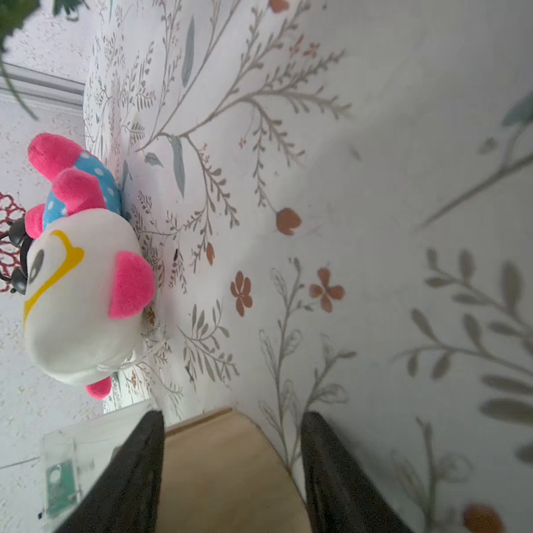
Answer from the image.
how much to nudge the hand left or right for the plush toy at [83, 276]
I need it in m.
left: 0.094 m
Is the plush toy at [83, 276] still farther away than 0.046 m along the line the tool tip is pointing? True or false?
true
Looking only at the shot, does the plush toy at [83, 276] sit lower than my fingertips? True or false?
false
